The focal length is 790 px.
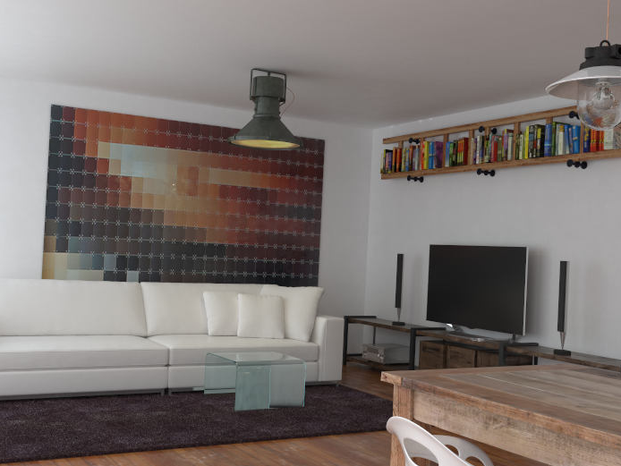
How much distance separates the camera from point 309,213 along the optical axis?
819 centimetres

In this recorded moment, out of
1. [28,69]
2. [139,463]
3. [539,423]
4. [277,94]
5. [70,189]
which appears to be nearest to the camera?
[539,423]

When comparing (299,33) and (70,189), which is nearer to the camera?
(299,33)

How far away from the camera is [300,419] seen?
5.32 meters

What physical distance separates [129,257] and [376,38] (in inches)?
134

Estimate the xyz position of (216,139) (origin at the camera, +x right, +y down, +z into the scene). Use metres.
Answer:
(-0.91, -0.91, 7.67)

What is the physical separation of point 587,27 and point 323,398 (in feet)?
10.8

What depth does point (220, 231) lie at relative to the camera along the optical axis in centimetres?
770

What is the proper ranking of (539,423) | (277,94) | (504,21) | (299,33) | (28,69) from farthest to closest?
(28,69) → (277,94) → (299,33) → (504,21) → (539,423)

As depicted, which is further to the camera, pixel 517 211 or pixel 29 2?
pixel 517 211

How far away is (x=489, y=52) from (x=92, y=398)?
3.66 m

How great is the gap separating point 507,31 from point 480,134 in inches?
96.2

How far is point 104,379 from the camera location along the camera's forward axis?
5709 millimetres

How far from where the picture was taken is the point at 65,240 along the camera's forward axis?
697cm

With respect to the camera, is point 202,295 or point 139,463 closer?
point 139,463

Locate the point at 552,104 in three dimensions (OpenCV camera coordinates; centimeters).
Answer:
(194, -103, 636)

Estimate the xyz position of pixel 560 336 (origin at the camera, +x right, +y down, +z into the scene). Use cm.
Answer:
(184, 76, 583)

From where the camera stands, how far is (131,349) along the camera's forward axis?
582cm

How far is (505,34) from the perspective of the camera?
187 inches

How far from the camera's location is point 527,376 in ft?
9.54

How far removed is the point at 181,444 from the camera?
4.51m

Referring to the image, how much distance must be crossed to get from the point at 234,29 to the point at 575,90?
267 centimetres

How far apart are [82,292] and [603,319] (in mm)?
3989
